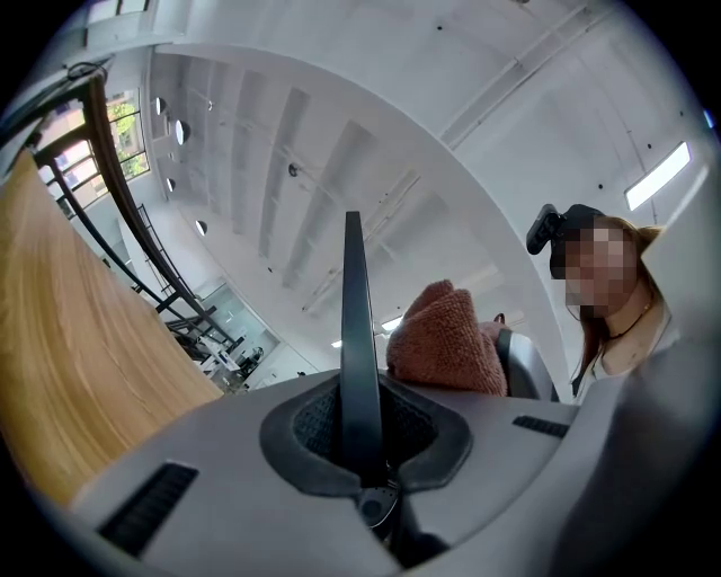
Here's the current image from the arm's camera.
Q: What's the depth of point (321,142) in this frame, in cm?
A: ~242.9 centimeters
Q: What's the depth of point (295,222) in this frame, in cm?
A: ~398.1 centimeters
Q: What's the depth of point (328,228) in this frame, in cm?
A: ~345.8 centimeters
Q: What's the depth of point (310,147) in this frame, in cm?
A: ~257.7 centimeters
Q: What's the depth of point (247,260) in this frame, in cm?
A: ~568.1 centimeters
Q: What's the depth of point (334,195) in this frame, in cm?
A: ~283.2 centimeters
